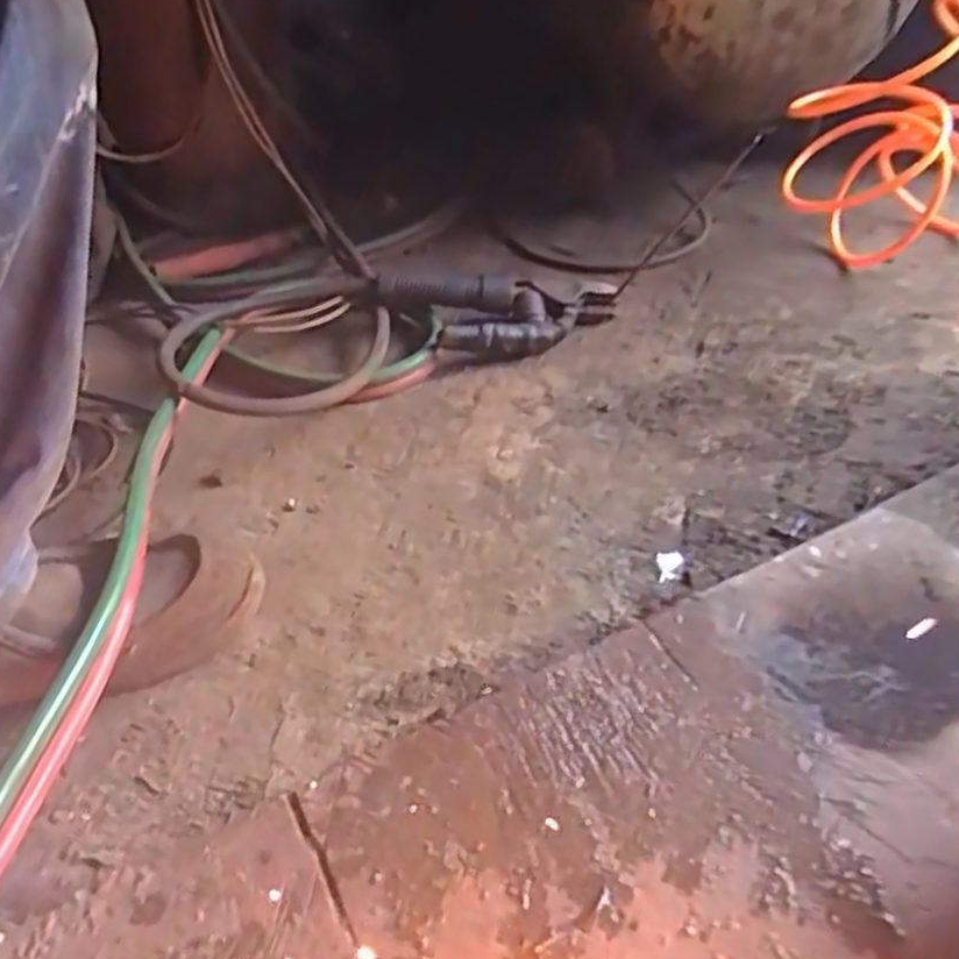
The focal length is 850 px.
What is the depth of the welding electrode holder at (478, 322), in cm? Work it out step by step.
Endpoints: (372, 298), (615, 310)
Real size ≈ 23.6 cm
Apparent size = √((615 − 372)² + (310 − 298)²) = 243 px
Distance from the camera = focal length × real size ÷ apparent size = 850 × 23.6 ÷ 243 = 82.6 cm
